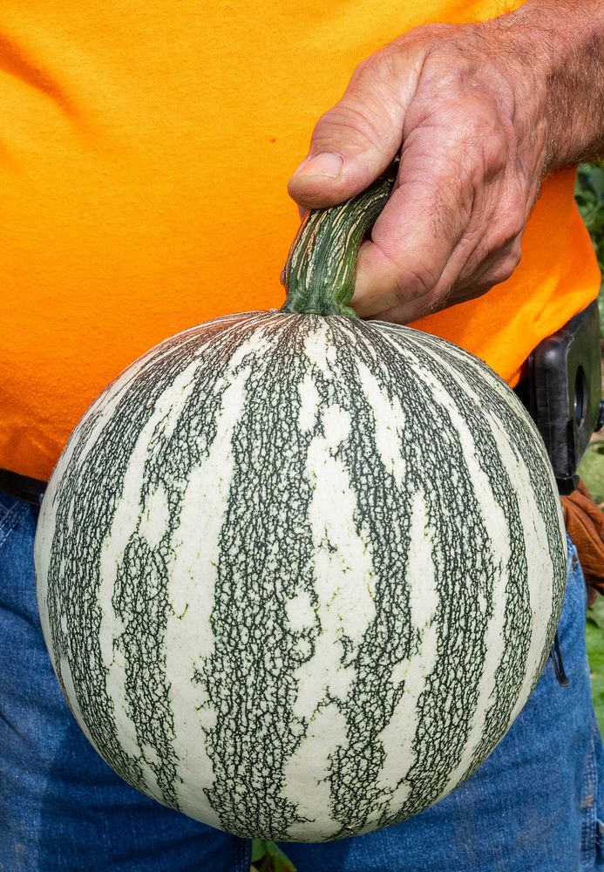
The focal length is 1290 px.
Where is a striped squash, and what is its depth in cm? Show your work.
Position in the image: (302, 560)
Edges: (245, 832), (381, 183)
Span in pixels = sqrt((381 - 245)**2 + (832 - 183)**2) = 663 px
Physical span ~ 24.7 cm
Depth = focal length * physical span / span in pixels = 1290 * 24.7 / 663 = 48.1 cm
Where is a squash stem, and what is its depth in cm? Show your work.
Position in the image: (331, 252)
Edges: (296, 311), (396, 161)
Span in pixels = sqrt((396 - 296)**2 + (311 - 161)**2) = 180 px
Physical span ~ 7.4 cm
Depth = focal length * physical span / span in pixels = 1290 * 7.4 / 180 = 53.0 cm
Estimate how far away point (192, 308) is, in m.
0.599
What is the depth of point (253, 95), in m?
0.580
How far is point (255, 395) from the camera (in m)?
0.488
